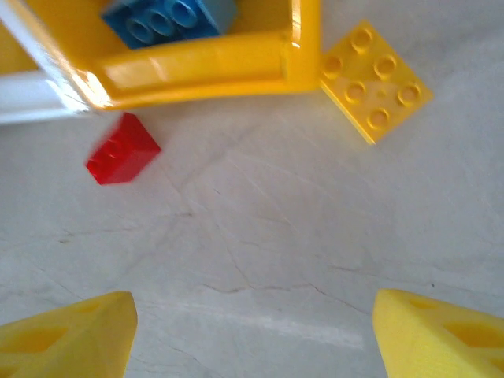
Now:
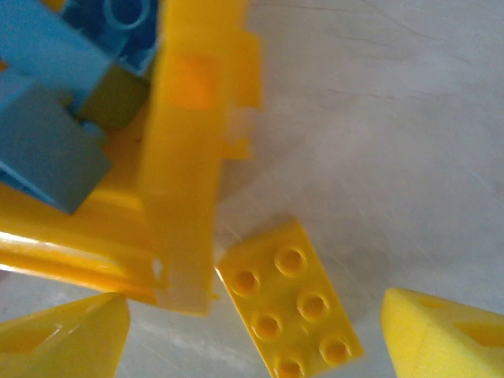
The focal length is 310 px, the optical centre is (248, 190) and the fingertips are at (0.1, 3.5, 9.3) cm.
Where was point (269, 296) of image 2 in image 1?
[352, 70]
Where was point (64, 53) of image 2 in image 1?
out of view
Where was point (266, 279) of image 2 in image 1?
[347, 59]
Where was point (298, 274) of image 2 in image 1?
[370, 47]
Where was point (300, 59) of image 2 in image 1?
out of view
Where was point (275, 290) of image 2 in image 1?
[355, 66]
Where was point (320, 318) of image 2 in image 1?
[393, 71]
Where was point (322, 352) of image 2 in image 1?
[400, 97]
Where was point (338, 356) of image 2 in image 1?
[412, 97]
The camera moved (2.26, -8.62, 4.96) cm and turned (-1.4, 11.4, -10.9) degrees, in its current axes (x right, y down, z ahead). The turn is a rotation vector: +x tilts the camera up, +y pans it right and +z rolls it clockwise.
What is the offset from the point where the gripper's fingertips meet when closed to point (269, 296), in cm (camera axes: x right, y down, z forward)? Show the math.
Match in image 1: (352, 70)
Lens distortion: small
Corrected for the turn = (352, 70) rotated by (1.4, -11.4, 10.9) degrees = (308, 83)
Shift in y = 83 - 296 = -213 px
Pixels from centre = 83 - 190 = -107 px
Depth = (focal length * move down - pixels from centre * move ahead) / shift = (310 * (-8.62) - (-107) * 4.96) / (-213) = (-2672.2 - (-530.72)) / (-213) = -2141.48 / (-213) = 10.1 cm
Right of the camera = (x - centre x) * depth / focal length = (269 - 248) * 10.1 / 310 = 0.7 cm
Down from the camera = (y - centre y) * depth / focal length = (296 - 190) * 10.1 / 310 = 3.5 cm
From the fingertips = (right, down, depth) - fingertips = (0.7, 3.5, 10.1) - (0.1, 3.5, 9.3) = (0.6, 0.0, 0.8) cm
Between the fingers? maybe
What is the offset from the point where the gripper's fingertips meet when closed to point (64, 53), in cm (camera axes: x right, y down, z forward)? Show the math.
Match in image 1: out of view, so can't triangulate
Estimated depth ~ 8.3 cm
Right of the camera = (x - centre x) * depth / focal length = (64 - 248) * 8.3 / 310 = -4.9 cm
Down from the camera = (y - centre y) * depth / focal length = (53 - 190) * 8.3 / 310 = -3.7 cm
From the fingertips = (right, down, depth) - fingertips = (-4.9, -3.7, 8.3) - (0.1, 3.5, 9.3) = (-5.0, -7.2, -1.0) cm
Between the fingers? no
